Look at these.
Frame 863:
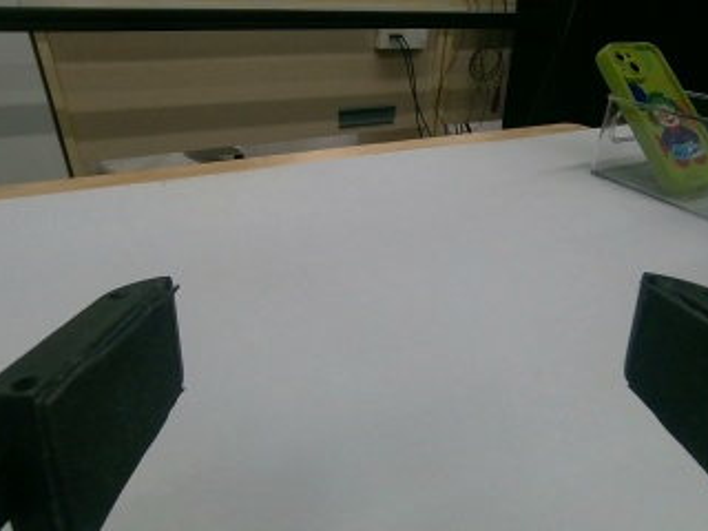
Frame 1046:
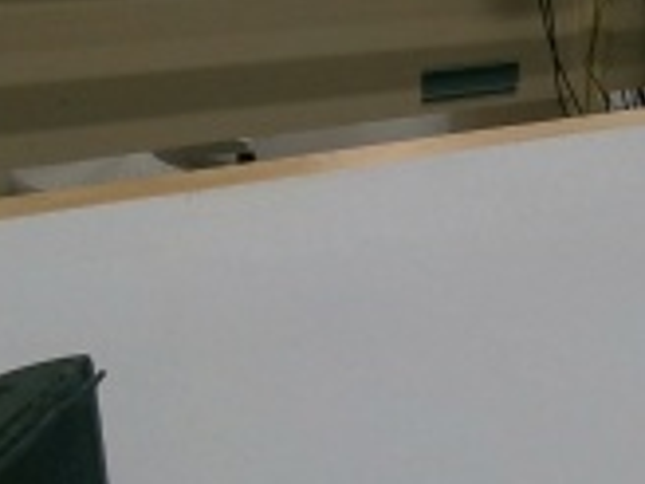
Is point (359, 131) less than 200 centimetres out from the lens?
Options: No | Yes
Yes
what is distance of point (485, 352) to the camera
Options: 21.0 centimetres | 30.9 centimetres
30.9 centimetres
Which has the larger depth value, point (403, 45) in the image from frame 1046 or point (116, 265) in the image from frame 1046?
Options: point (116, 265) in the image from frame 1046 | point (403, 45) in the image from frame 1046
point (403, 45) in the image from frame 1046
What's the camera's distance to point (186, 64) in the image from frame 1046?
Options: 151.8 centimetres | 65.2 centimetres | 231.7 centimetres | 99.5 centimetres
151.8 centimetres
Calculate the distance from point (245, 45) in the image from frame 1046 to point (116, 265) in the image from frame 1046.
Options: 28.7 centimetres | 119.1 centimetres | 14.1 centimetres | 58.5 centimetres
119.1 centimetres
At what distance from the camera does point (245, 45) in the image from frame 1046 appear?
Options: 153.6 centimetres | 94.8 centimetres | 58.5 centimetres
153.6 centimetres
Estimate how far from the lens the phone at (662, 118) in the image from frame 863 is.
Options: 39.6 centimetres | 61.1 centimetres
39.6 centimetres
